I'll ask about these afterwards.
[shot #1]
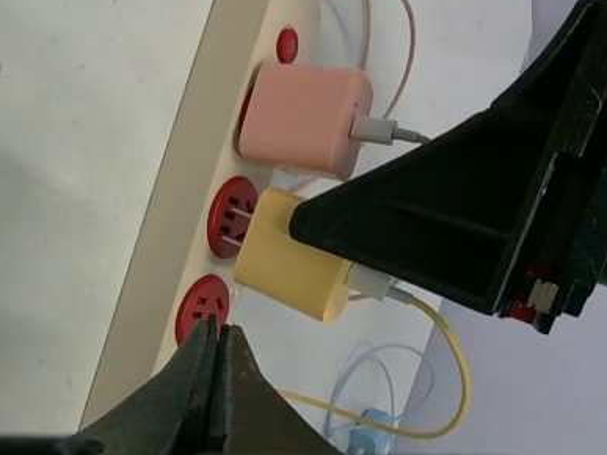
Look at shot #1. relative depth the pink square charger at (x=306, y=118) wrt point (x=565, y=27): 4.3 cm
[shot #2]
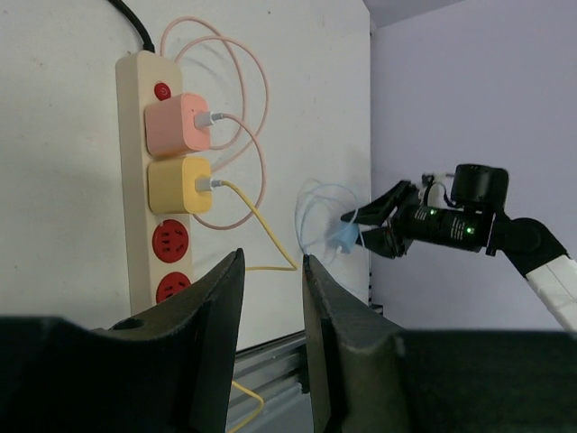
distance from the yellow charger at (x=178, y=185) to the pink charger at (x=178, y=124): 4.5 cm
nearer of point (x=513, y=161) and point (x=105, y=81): Point (x=105, y=81)
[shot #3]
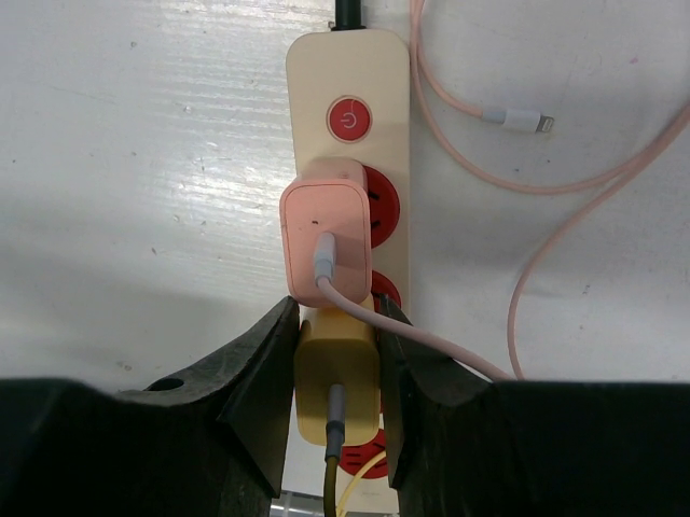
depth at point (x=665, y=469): 3.2 cm
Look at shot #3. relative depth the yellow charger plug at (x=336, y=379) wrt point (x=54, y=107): -6.8 cm
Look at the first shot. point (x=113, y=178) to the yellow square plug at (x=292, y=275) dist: 8.1 cm
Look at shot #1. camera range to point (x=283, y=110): 24.9 cm
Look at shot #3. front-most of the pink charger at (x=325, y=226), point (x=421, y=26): The pink charger at (x=325, y=226)
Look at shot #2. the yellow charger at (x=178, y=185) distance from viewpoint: 25.7 cm
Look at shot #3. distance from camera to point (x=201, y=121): 19.3 cm
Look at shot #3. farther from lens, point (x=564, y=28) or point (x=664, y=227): Point (x=664, y=227)
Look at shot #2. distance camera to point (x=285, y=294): 49.8 cm
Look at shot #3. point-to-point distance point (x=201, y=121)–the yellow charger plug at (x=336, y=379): 13.5 cm
